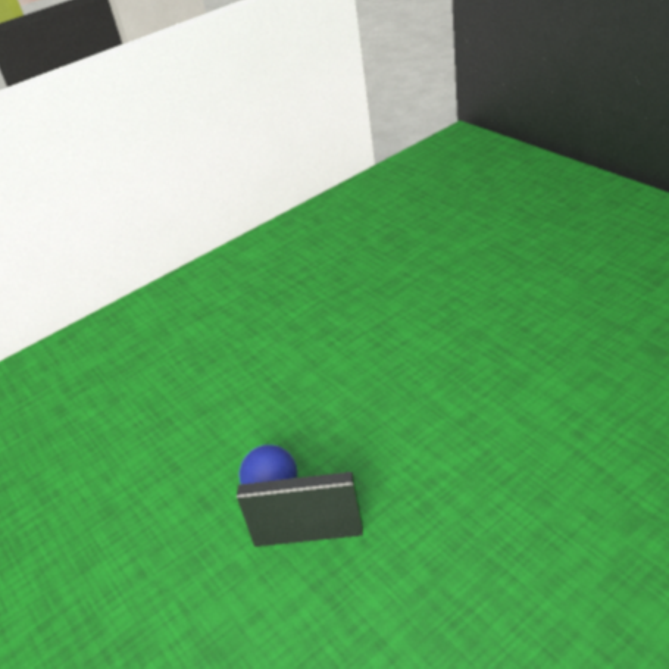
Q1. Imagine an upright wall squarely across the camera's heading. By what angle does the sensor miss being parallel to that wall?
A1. 40°.

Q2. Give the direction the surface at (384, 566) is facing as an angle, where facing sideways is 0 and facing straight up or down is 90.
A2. 90°.

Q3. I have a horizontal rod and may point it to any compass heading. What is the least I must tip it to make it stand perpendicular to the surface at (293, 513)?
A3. 0°.

